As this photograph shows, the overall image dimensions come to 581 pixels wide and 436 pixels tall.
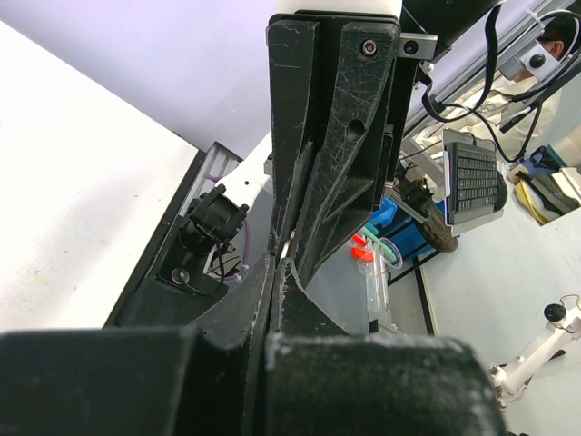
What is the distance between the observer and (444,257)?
2.73 m

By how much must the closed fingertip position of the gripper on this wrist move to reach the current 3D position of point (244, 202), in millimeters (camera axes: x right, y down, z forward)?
(-63, -48, 404)

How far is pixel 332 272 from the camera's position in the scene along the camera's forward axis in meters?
0.87

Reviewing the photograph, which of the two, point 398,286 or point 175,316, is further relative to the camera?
point 398,286

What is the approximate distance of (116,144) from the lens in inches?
26.10

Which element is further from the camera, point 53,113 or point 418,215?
point 418,215

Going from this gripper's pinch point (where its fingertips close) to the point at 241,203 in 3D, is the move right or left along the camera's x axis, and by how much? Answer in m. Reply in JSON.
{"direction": "left", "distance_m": 0.069}

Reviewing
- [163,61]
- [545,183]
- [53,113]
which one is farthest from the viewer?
[545,183]

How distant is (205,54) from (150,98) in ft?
0.56

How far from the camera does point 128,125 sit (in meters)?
0.71

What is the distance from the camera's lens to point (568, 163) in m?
2.43

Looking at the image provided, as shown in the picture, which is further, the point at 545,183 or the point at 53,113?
the point at 545,183

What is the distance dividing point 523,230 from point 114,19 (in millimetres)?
2557

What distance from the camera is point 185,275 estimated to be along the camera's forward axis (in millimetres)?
591

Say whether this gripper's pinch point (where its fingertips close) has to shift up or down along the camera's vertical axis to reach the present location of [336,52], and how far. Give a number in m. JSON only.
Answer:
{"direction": "up", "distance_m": 0.093}

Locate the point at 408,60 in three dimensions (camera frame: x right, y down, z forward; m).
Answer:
(0.057, -0.077, 0.169)

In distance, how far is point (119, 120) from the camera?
2.306 feet

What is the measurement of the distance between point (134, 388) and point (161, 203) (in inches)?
26.24

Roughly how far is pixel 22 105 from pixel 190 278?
39.8cm

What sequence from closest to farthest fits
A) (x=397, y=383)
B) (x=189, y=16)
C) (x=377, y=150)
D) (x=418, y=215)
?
(x=397, y=383) < (x=377, y=150) < (x=189, y=16) < (x=418, y=215)

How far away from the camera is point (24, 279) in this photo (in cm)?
45.0

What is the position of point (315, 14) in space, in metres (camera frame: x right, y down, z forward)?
(0.012, -0.091, 0.155)

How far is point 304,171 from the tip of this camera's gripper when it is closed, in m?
0.05

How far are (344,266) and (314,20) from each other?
0.80 m

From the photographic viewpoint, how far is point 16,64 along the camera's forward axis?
62.2 centimetres

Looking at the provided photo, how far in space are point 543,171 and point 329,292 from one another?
2.44m

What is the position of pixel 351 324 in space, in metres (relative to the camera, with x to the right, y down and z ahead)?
(0.142, 0.231, 0.805)
